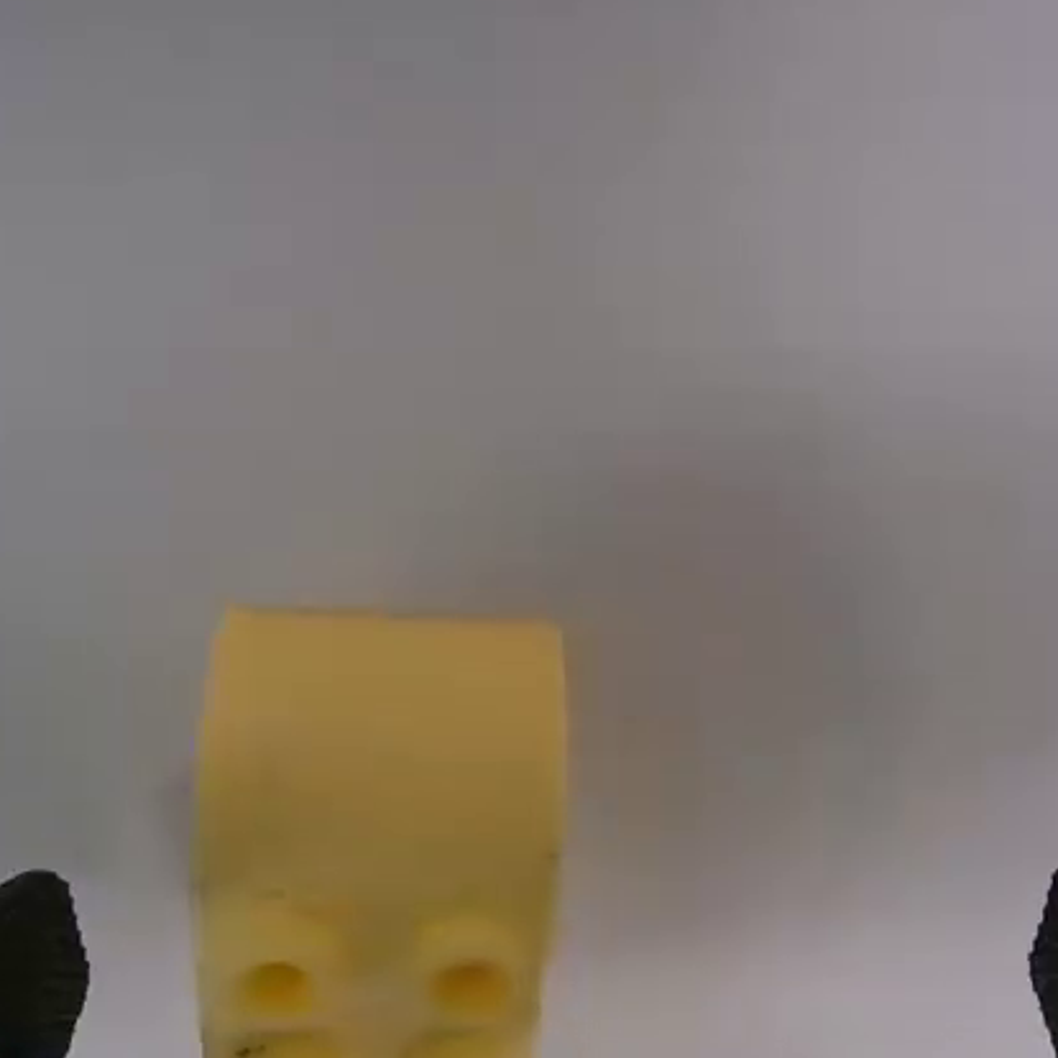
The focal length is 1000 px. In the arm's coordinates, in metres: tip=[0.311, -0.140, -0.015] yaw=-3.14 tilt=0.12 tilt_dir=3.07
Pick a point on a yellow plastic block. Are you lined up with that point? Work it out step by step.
Yellow plastic block: pixel (379, 757)
Spot straight below the gripper: (563, 923)
Error right in the picture ~ -0.015 m
Error up in the picture ~ 0.022 m
Picture right, in the arm's axes = (cos(yaw), sin(yaw)) = (cos(-3.14), sin(-3.14)) = (-1.000, -0.002)
Picture up, in the arm's axes = (-sin(yaw), cos(yaw)) = (0.002, -1.000)
Move = error right * picture right + error up * picture up = -0.015 * (-1.000, -0.002) + 0.022 * (0.002, -1.000) = (0.015, -0.022) m
New position = tip + move = (0.311, -0.140) + (0.015, -0.022) = (0.326, -0.162) m
Length of the move = sqrt(0.015**2 + (-0.022)**2) = 0.027 m
Lined up (within 0.02 m)? 0.027 >= 0.02, so no
